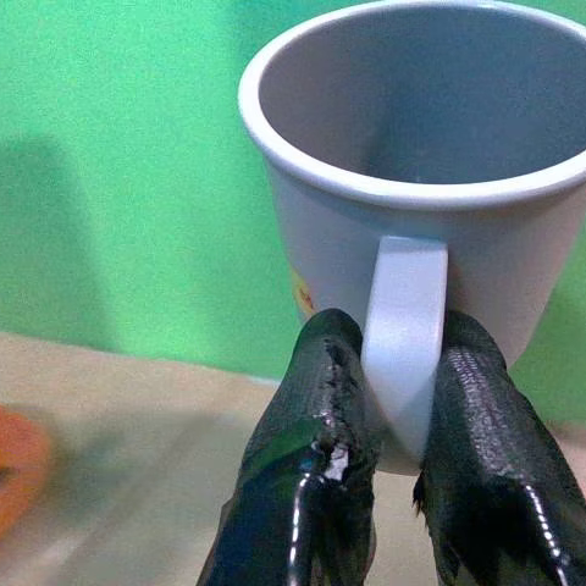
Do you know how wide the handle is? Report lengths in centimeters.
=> About 1.2cm.
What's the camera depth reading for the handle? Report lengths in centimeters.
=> About 7.5cm.
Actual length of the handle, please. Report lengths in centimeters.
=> About 3.1cm.
